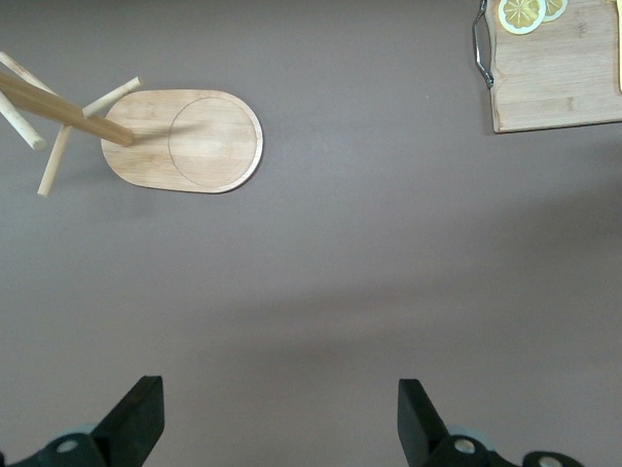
Estimate the camera's range to the spot at (365, 290). 55.1 cm
Locate the rack with one point. It may not be in the frame, in which case answer "n/a". (196, 139)
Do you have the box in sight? no
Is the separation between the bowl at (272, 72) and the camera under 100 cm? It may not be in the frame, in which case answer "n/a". n/a
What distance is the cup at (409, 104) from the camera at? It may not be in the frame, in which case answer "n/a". n/a
Compute the depth of the spot at (281, 159) in camera coordinates. 54.2 cm
